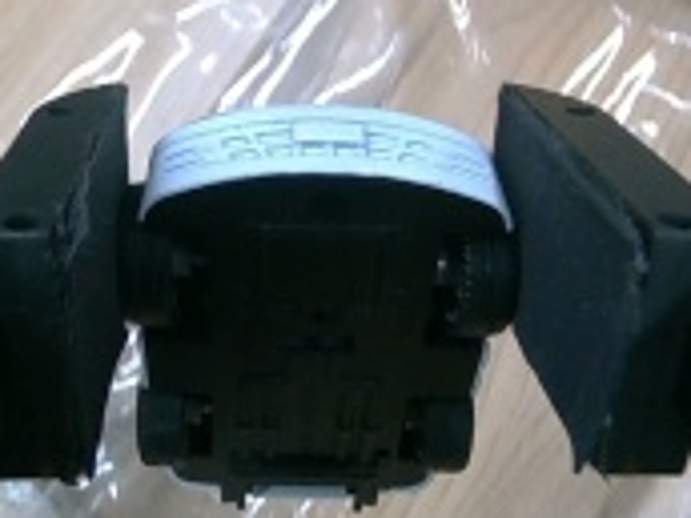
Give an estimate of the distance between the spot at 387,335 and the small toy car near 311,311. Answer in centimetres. ~1.0 centimeters.
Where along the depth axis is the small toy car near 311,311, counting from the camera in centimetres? ~10.6 centimeters.
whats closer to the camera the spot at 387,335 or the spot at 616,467 The spot at 616,467.
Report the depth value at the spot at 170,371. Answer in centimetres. ~10.9 centimeters.
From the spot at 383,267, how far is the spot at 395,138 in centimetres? ~1.5 centimeters.
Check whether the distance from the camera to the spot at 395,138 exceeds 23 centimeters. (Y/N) N.
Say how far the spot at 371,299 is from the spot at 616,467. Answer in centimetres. ~3.3 centimeters.
